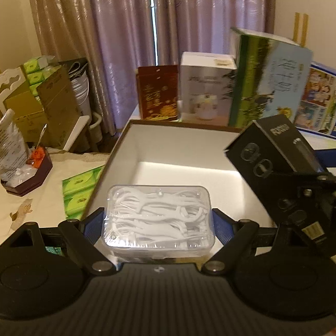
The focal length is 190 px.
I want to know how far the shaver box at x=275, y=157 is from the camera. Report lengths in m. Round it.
0.11 metres
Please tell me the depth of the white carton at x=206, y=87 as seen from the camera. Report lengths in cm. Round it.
43 centimetres
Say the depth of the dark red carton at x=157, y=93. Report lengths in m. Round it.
0.47 metres
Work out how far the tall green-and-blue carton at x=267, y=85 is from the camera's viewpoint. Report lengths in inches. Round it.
16 inches
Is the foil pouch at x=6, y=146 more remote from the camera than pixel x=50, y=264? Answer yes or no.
yes
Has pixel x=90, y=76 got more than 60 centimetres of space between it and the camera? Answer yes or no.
yes
